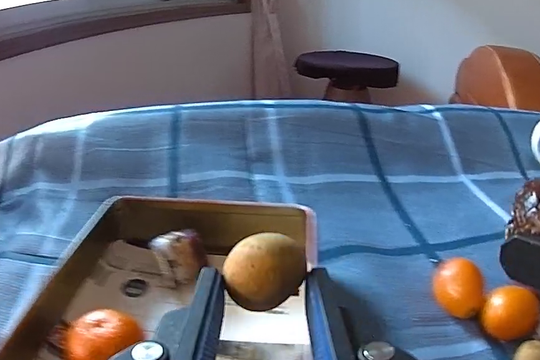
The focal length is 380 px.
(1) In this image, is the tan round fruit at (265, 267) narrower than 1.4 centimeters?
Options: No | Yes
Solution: No
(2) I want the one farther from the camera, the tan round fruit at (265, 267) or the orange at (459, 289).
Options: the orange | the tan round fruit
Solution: the orange
